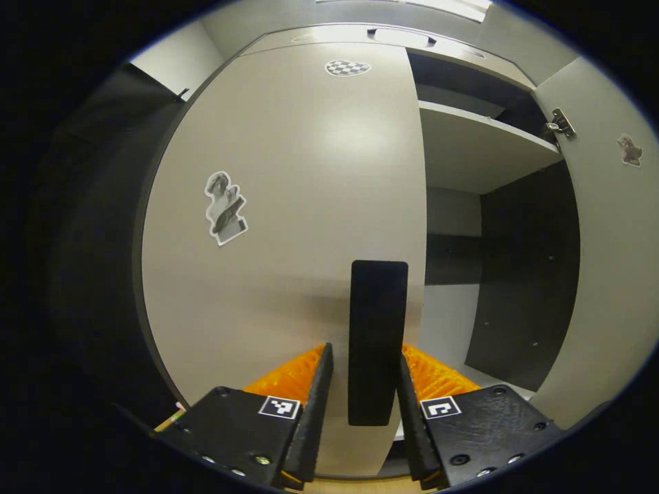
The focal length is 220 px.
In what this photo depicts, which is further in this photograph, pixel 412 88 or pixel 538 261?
pixel 538 261

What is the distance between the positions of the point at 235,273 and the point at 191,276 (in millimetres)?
44

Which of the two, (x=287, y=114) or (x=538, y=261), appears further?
(x=538, y=261)

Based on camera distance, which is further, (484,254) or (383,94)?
(484,254)

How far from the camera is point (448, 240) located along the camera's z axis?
1.402ft

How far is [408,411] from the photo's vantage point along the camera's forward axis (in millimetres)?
61

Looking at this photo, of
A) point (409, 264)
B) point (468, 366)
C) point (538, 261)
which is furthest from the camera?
point (468, 366)

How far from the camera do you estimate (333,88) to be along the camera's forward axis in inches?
5.94

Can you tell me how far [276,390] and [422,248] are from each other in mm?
130

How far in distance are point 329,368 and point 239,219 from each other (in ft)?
0.42

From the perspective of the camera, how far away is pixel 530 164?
0.20m

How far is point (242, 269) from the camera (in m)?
0.14

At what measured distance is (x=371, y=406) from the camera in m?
0.10

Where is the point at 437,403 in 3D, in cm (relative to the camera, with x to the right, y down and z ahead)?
(3.8, 7.0, 5.7)

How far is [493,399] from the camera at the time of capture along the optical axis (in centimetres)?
4.7

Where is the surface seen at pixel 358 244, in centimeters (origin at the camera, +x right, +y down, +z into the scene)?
(1.8, -0.2, 13.9)

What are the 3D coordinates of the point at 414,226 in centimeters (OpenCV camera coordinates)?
(5.6, -1.6, 13.6)

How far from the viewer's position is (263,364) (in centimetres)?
13.8

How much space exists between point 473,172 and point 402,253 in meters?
0.29

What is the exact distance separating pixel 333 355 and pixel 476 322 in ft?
1.44

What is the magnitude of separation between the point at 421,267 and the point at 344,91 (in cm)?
18.2

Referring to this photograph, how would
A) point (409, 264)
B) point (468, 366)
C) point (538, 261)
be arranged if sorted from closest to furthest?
1. point (409, 264)
2. point (538, 261)
3. point (468, 366)

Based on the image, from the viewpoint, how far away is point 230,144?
0.497ft
